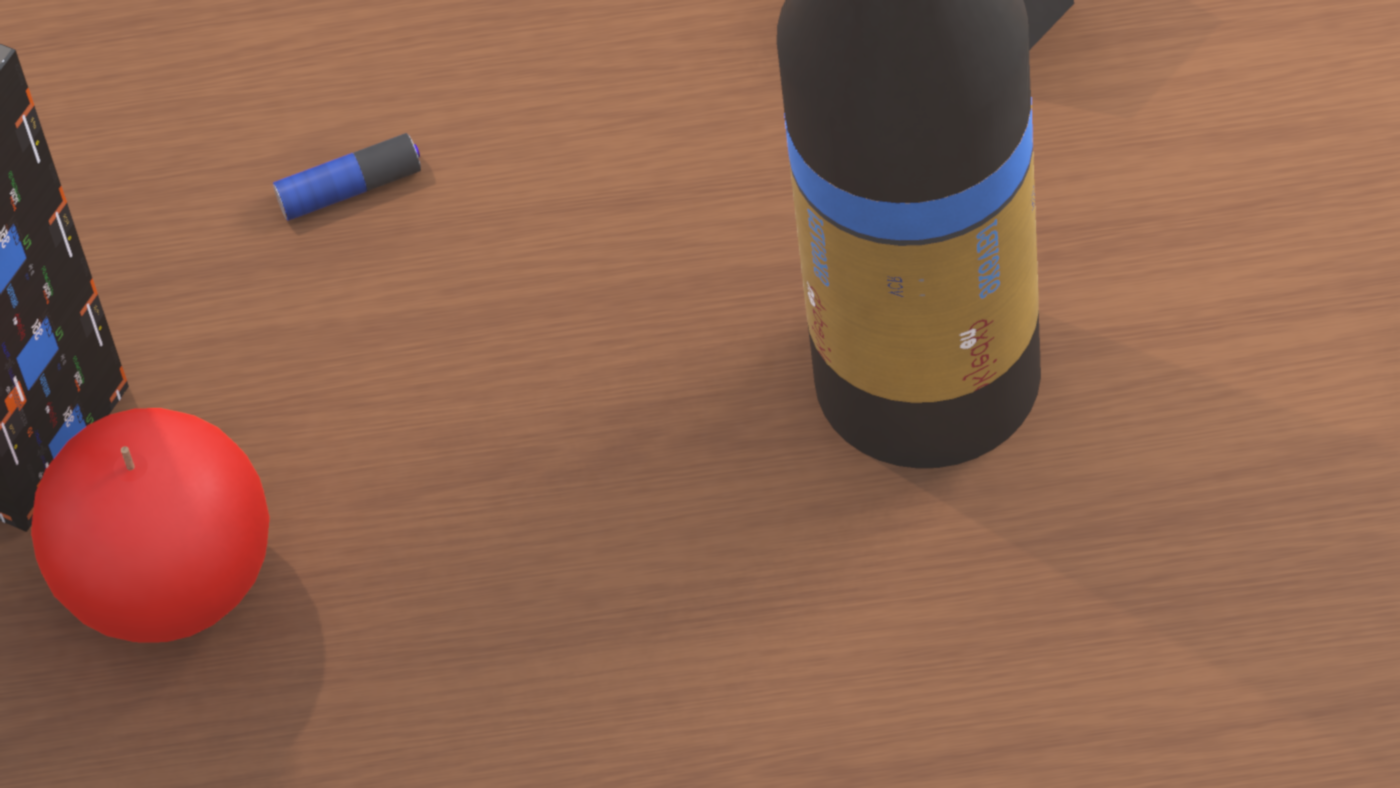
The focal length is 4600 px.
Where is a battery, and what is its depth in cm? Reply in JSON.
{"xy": [347, 176], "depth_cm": 158.8}
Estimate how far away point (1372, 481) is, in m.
1.501
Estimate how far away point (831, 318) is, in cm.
146.7
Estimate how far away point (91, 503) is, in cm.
145.6
